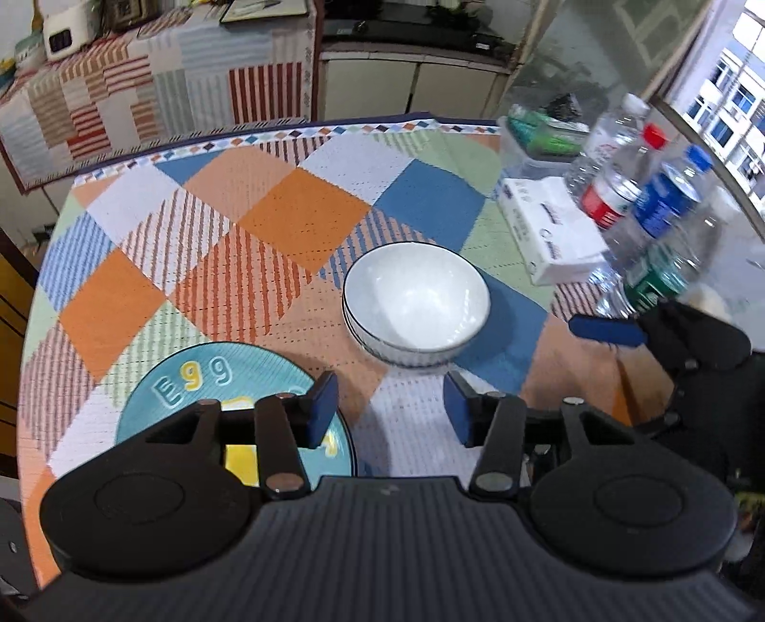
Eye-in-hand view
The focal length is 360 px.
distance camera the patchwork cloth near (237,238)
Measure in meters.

About 0.384 m.

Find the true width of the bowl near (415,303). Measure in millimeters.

Just about 123 mm.

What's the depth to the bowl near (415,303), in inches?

Somewhere near 13.0 in.

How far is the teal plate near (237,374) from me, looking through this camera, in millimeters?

279 mm or so.

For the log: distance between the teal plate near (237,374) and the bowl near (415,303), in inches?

Just about 6.8 in.

